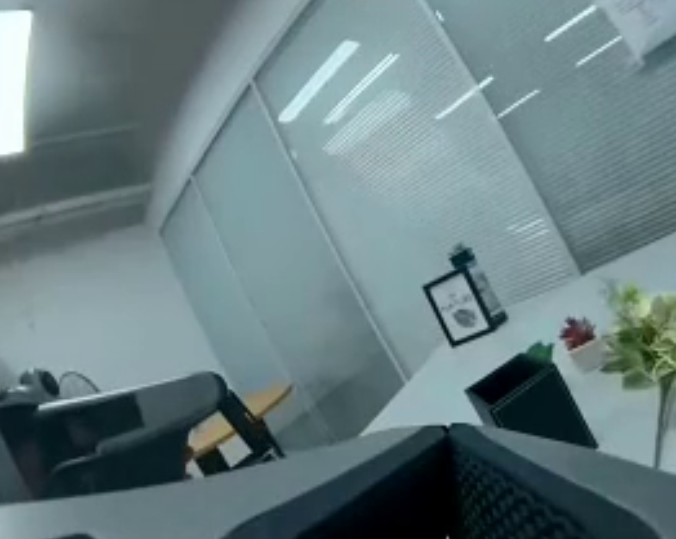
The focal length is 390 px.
Input: Point to a pen holder. Don't guess: give "NOT_FOUND" if it isn't shown.
Output: 535,401
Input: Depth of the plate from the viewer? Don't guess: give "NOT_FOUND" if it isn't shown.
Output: NOT_FOUND
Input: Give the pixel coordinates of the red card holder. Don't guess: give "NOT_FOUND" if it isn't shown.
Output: NOT_FOUND
